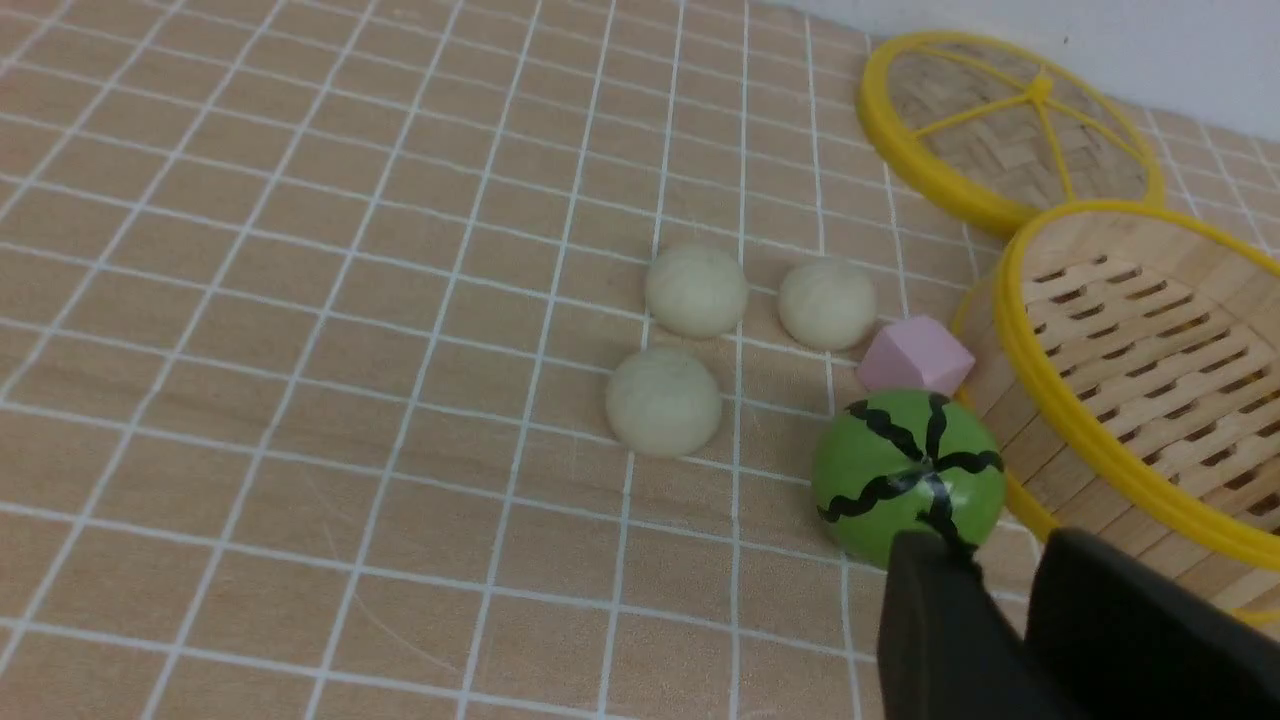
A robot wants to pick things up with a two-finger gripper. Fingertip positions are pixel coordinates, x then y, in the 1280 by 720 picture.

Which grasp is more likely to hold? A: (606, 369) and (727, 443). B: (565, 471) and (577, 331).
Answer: A

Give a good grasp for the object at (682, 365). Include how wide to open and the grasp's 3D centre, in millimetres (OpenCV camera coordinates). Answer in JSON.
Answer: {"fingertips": [[583, 384], [734, 447]], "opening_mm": 72, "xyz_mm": [6, 20, 398]}

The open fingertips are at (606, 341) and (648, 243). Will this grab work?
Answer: No

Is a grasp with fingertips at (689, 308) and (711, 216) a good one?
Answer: No

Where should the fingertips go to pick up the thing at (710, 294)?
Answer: [[615, 286], [763, 311]]

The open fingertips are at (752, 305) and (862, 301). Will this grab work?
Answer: Yes

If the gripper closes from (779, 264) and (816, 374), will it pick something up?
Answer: Yes

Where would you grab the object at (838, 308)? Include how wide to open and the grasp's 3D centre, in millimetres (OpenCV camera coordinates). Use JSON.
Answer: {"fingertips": [[749, 318], [883, 321]], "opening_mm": 76, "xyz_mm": [88, -26, 461]}

